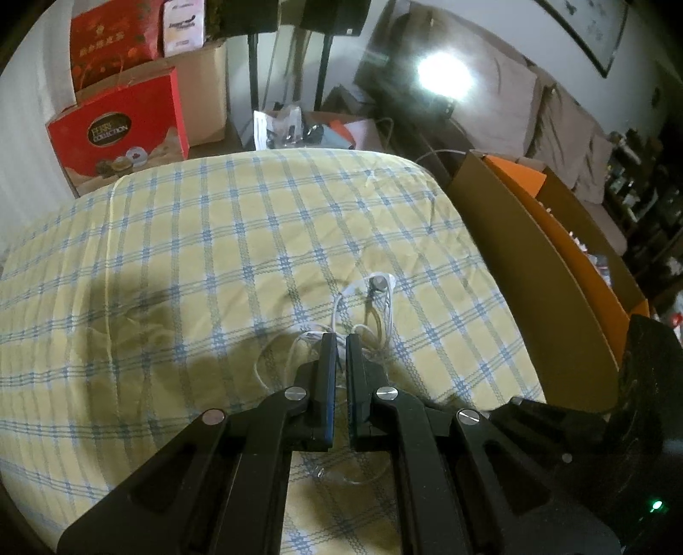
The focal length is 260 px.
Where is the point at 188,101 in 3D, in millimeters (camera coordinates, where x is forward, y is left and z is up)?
(433, 346, 398)

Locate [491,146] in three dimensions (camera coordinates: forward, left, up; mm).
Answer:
(710, -514, 435)

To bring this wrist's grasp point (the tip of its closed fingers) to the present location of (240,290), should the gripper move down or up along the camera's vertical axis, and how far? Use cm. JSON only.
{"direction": "up", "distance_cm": 2.4}

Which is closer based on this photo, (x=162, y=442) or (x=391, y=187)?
(x=162, y=442)

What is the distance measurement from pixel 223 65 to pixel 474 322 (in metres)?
0.738

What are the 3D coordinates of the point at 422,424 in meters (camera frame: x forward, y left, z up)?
(0.062, -0.023, -0.041)

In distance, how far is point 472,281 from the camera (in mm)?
218

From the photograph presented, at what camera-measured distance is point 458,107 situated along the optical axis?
2.026ft

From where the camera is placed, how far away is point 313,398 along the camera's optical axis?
7.6 cm

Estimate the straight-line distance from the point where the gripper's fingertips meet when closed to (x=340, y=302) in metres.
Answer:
0.058

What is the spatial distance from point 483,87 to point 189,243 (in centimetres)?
93.0

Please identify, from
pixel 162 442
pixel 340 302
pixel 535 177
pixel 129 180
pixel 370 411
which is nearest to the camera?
pixel 370 411

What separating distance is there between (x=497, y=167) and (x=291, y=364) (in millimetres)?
277

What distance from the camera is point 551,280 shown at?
7.50 inches

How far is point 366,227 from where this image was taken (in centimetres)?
23.1

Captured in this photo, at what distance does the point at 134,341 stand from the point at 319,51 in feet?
3.346

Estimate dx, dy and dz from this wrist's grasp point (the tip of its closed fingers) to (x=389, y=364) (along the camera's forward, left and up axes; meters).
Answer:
(0.037, -0.034, -0.025)

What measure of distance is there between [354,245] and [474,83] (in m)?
0.803

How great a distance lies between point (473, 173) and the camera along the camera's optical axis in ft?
0.839

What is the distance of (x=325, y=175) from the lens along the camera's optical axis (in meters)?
0.263

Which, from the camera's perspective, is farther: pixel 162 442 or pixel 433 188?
pixel 433 188

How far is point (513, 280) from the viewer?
0.234 metres

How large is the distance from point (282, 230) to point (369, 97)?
0.768m

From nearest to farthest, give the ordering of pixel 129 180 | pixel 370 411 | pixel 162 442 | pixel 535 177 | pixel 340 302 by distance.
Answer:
pixel 370 411 < pixel 162 442 < pixel 340 302 < pixel 129 180 < pixel 535 177

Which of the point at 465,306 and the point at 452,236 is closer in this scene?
the point at 465,306

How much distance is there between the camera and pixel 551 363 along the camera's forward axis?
195mm

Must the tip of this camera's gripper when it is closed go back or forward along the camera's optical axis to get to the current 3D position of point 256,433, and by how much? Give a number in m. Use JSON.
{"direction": "back", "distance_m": 0.072}
